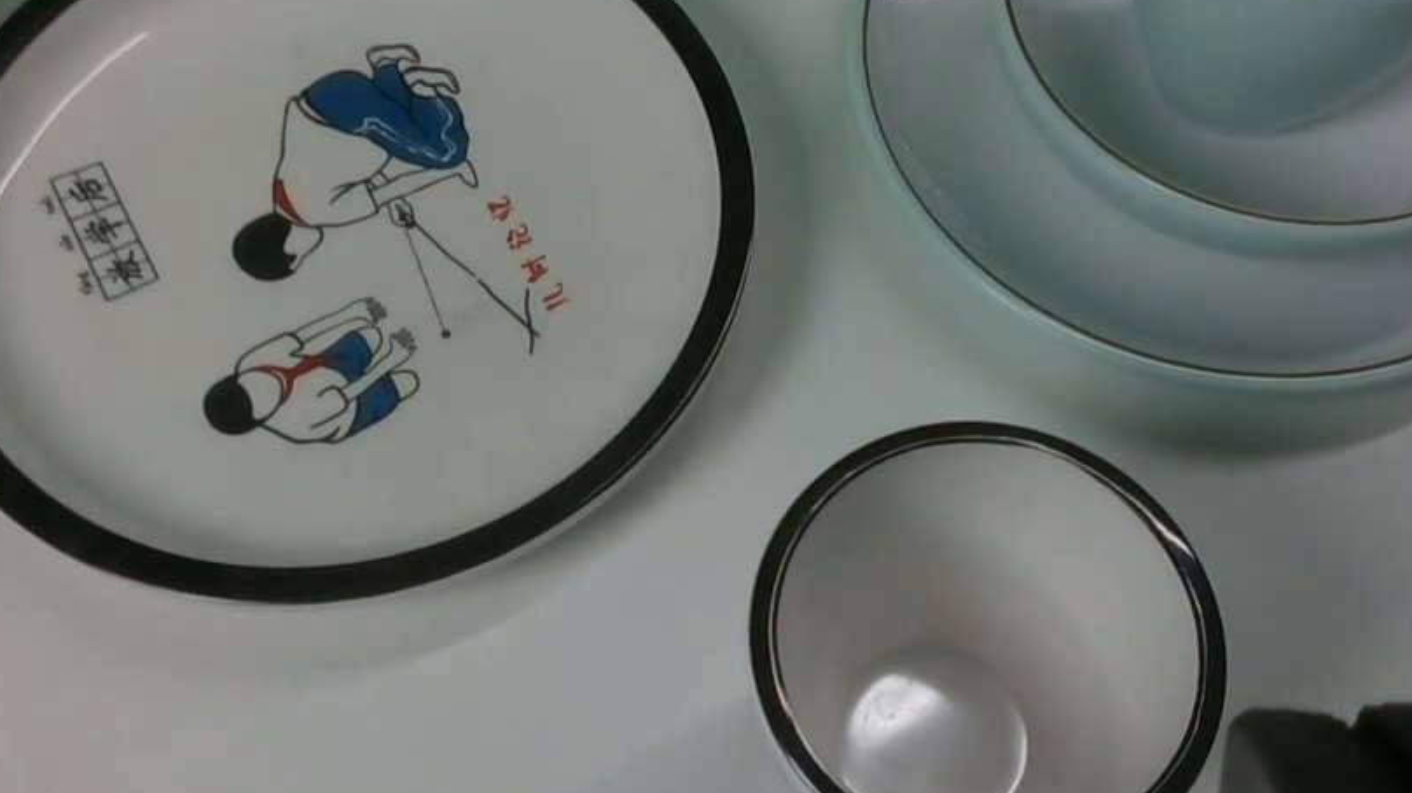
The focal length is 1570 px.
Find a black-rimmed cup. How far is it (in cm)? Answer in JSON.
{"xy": [989, 647], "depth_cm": 31.9}
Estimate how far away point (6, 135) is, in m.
0.370
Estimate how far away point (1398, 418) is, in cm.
36.2
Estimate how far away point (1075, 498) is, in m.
0.276
